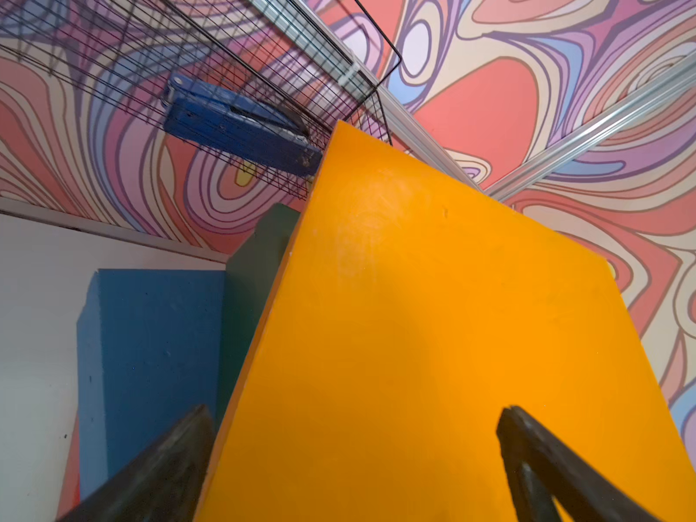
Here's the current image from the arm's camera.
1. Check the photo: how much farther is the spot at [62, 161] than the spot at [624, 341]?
22.1 cm
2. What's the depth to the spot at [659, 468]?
17.4 cm
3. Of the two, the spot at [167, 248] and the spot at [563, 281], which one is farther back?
the spot at [167, 248]
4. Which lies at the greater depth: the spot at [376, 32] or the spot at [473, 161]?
the spot at [473, 161]
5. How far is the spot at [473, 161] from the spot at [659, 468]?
51.5 cm
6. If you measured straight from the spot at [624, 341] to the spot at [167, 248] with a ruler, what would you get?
65.7 cm
